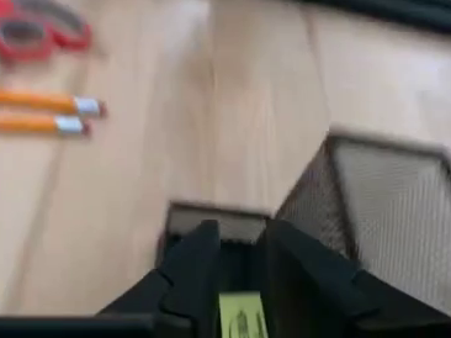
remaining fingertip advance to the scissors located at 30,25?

Approx. 21 cm.

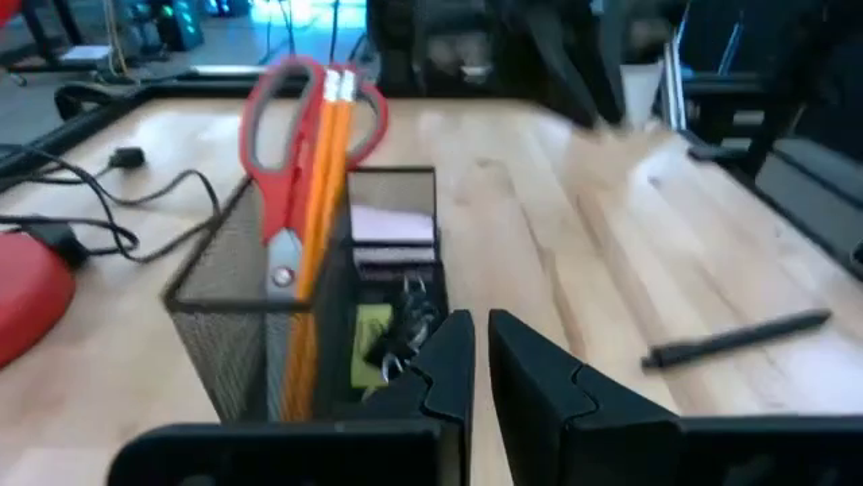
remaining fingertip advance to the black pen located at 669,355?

Approx. 12 cm.

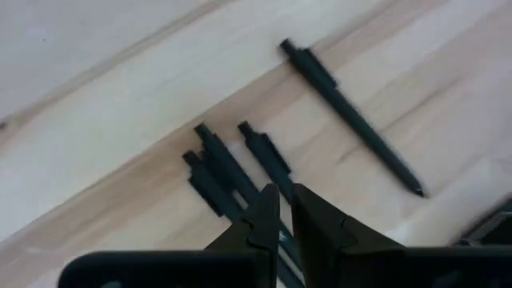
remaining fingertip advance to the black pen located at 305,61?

Approx. 6 cm.

